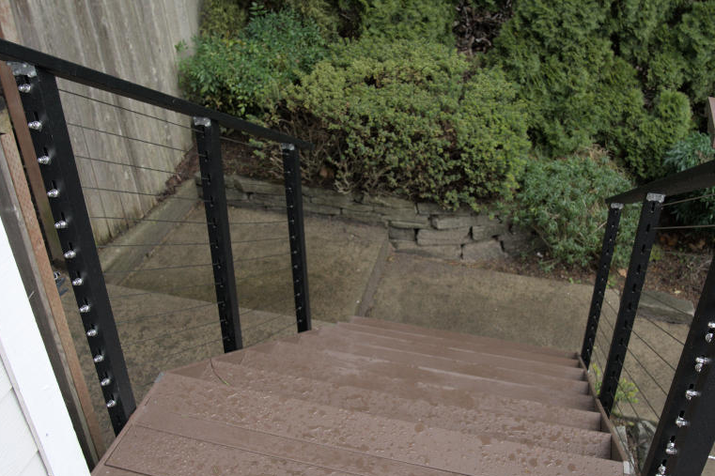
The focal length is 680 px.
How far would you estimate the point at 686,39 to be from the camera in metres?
5.61

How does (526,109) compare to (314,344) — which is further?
(526,109)

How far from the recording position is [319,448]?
73.0 inches

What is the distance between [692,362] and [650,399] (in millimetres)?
2834

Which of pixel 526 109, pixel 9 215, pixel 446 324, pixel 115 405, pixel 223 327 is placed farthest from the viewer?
pixel 526 109

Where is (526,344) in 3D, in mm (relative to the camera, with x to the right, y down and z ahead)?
(1106, 693, 4367)

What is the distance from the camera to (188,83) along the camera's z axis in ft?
17.0

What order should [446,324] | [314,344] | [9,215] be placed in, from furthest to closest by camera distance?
[446,324], [314,344], [9,215]

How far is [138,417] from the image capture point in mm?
1919

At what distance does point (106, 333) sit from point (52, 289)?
246mm

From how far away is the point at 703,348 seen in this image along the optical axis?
4.27ft

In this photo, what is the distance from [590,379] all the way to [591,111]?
321 cm

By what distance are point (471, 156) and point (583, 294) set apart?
1.29m

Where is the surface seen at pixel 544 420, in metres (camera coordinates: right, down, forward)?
(0.68, 0.66, 2.41)

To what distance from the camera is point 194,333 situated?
3517 mm

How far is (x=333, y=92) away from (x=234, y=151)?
3.13 ft

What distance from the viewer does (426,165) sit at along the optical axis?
4.83m

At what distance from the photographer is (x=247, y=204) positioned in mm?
5194

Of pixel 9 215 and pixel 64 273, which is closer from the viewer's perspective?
pixel 9 215

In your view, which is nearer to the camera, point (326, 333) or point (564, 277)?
point (326, 333)

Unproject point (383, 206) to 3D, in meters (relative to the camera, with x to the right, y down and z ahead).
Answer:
(0.20, -0.23, 5.09)

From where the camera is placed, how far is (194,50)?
5323mm

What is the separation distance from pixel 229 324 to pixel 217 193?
0.54 metres
